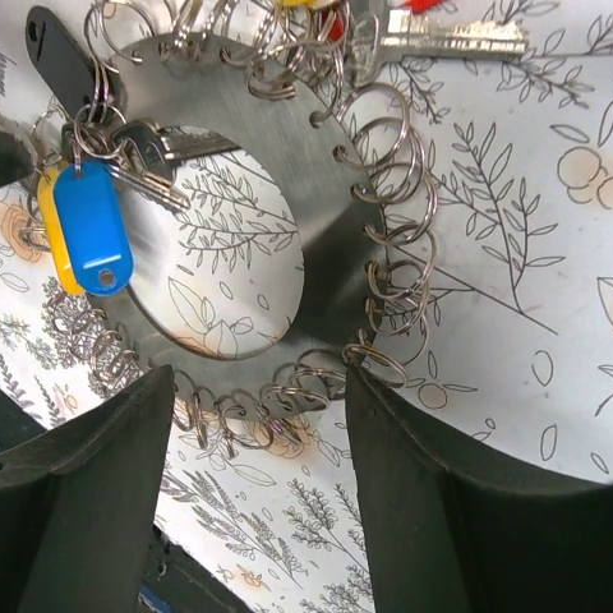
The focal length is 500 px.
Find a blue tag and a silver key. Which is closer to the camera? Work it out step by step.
Blue tag: at (87, 204), depth ≈ 17.8 cm
Silver key: at (405, 32), depth ≈ 12.5 cm
Compare the depths: 12.5 < 17.8
Closer to the camera: silver key
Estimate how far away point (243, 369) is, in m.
0.193
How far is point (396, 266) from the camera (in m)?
0.149
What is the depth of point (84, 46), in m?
0.175
